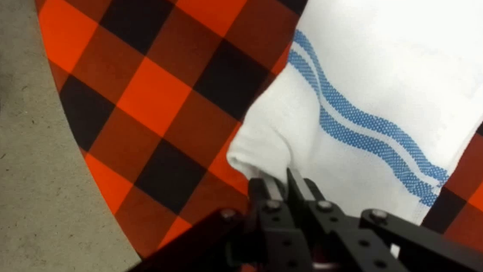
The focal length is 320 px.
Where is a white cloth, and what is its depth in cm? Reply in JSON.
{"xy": [366, 116], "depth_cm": 16.6}
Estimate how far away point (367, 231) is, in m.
0.106
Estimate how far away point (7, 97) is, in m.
0.990
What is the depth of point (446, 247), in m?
0.104
